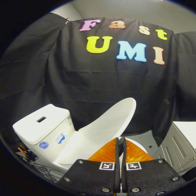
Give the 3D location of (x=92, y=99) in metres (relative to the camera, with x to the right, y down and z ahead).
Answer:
(-0.070, 0.023, 1.045)

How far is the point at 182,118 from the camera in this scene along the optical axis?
0.657 metres

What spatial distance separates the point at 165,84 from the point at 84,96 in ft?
3.390

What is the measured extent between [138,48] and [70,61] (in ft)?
2.757

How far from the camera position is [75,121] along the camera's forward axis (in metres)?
1.140

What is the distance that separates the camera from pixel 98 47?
0.928 metres

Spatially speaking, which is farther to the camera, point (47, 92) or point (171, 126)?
point (47, 92)

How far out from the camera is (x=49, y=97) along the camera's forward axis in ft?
3.514

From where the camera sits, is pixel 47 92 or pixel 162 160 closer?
pixel 162 160

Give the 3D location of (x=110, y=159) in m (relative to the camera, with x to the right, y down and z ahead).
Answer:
(0.008, 0.077, 0.076)

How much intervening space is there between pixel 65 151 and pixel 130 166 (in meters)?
0.415

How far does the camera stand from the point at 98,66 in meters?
0.964

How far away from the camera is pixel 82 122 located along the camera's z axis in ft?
3.711

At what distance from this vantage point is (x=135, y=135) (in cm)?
100.5

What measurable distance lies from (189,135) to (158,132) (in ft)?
3.248

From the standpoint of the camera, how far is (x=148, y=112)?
101.1 centimetres

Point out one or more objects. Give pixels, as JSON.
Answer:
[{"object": "toilet lid", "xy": [100, 130]}]

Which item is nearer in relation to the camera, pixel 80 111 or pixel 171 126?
pixel 171 126
